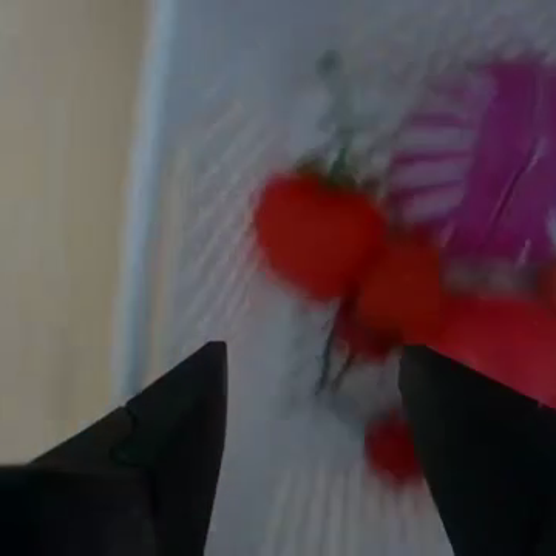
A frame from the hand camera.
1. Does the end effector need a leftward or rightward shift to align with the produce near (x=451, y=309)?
right
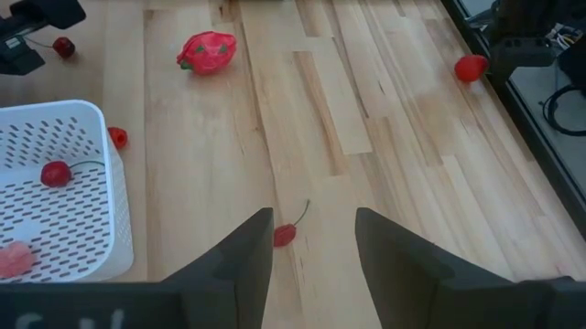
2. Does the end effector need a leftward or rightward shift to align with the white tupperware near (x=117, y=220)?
left
